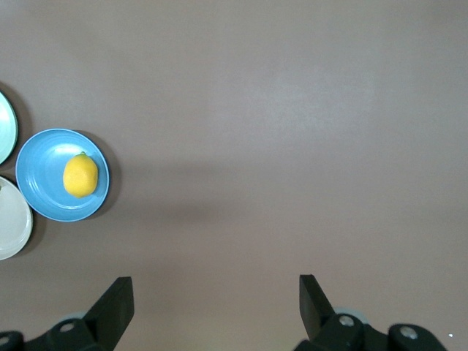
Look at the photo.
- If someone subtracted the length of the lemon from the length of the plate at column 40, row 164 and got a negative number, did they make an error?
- Yes
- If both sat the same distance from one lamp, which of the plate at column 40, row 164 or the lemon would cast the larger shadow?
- The plate
